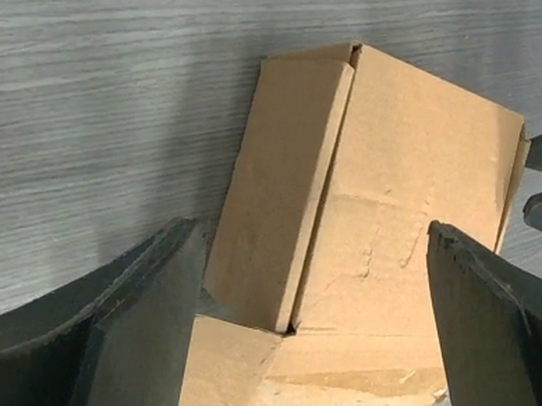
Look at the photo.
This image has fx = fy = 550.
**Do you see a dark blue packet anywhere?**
no

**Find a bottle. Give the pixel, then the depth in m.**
This image doesn't seem to have a bottle in it.

